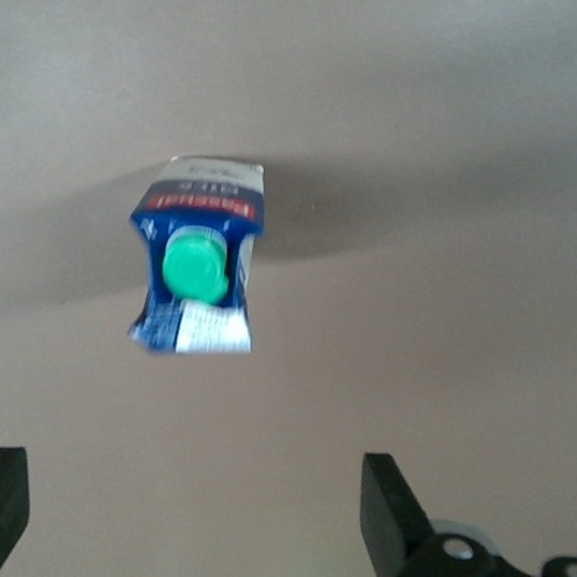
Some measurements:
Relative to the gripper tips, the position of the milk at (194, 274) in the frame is higher.
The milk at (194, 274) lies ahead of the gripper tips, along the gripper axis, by 0.117 metres.
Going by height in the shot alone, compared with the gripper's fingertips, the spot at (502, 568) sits lower.
